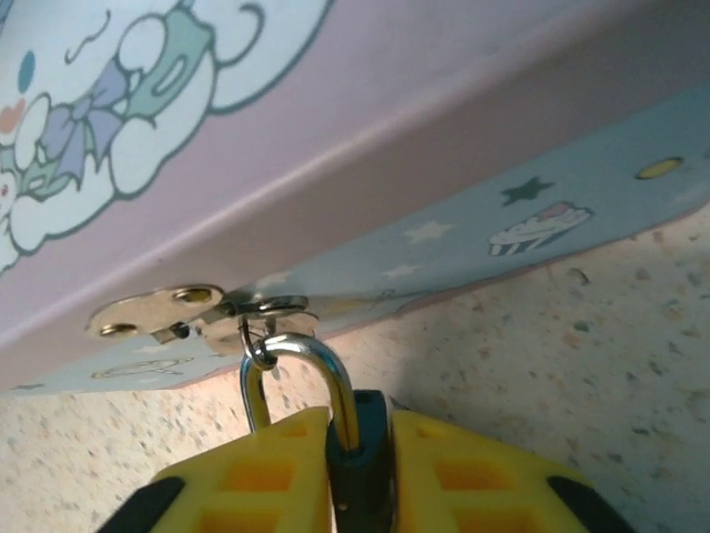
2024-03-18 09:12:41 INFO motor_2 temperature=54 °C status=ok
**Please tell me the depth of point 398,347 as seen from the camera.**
11.0 cm

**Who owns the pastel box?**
I can't tell from the photo who owns it.

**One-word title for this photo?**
Padlock

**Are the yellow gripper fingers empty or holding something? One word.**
Holding

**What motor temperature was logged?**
54 °C

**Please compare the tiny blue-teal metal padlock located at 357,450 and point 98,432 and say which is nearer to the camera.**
the tiny blue-teal metal padlock located at 357,450

